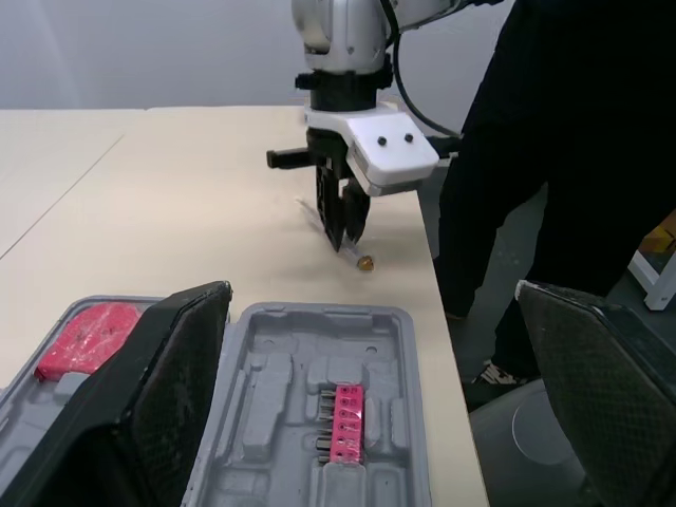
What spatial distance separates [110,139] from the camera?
22.01 inches

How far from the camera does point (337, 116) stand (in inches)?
10.45

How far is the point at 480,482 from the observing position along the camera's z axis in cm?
22.2

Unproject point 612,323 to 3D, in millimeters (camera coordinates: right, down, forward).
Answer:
(47, 12, 71)

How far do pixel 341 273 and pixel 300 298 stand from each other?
43 millimetres

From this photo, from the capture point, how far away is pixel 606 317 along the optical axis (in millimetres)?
72

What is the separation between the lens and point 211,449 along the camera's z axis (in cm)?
21.6

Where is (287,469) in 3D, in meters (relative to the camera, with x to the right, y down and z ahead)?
(-0.026, 0.112, 0.218)

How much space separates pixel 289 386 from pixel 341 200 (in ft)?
0.47

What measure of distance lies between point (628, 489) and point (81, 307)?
1.067 feet

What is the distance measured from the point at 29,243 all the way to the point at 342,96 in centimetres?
32.8

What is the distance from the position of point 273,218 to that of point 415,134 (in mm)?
188

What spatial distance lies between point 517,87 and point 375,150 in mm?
507

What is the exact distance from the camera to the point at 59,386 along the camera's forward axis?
253 millimetres

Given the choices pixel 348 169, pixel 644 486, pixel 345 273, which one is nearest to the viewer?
pixel 644 486

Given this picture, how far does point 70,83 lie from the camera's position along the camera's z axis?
1000mm

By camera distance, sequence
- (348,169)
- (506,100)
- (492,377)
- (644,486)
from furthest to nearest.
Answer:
(492,377) > (506,100) > (348,169) > (644,486)

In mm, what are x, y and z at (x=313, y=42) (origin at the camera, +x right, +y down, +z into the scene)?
(-15, -132, 257)

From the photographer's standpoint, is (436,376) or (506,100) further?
(506,100)

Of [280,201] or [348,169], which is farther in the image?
[280,201]

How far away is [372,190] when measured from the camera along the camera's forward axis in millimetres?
251

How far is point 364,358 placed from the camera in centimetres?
27.4

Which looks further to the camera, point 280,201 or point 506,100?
point 506,100
